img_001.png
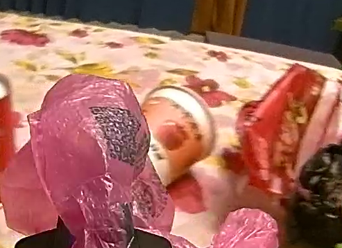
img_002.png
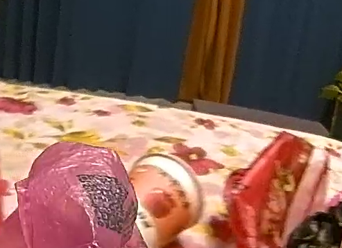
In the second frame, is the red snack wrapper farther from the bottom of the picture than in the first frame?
no
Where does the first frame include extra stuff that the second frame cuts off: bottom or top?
bottom
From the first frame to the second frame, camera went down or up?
up
